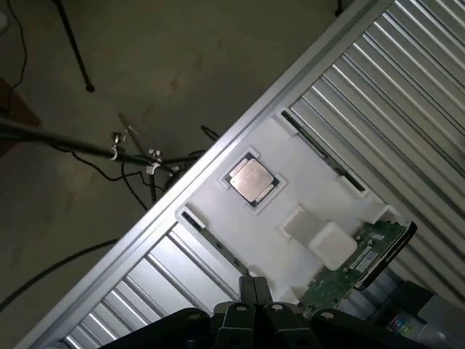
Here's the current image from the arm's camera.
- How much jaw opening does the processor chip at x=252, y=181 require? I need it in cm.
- Probably around 5.1 cm.
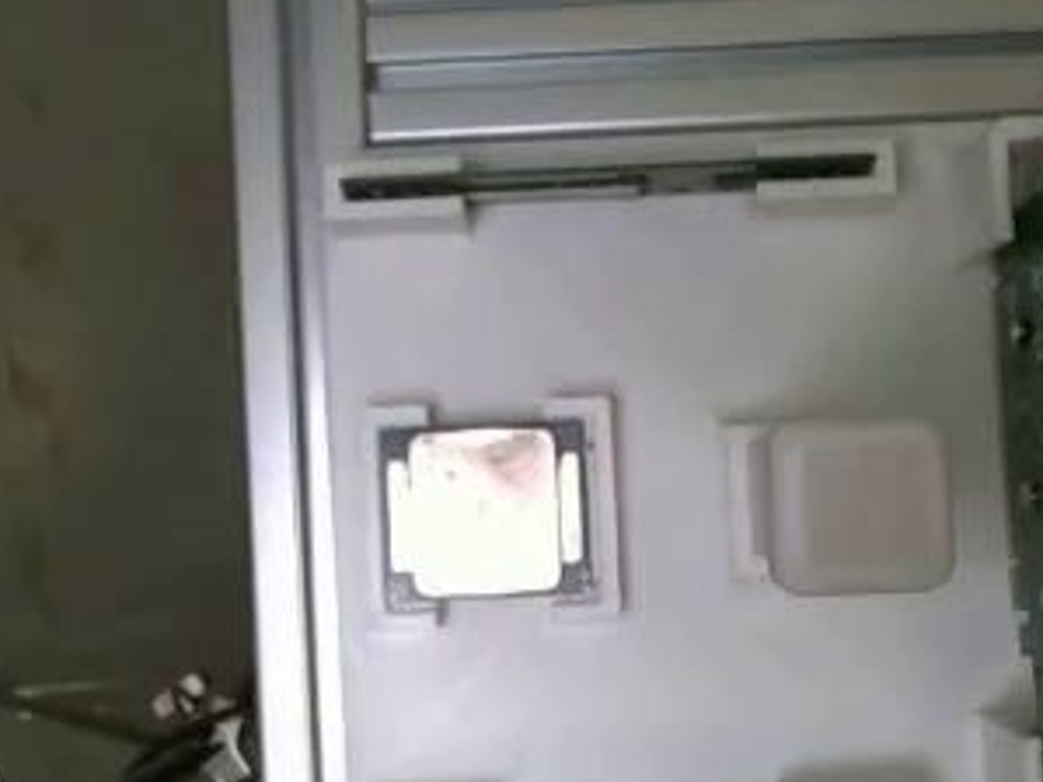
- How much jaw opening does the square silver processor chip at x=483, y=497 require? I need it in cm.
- Probably around 5.1 cm.
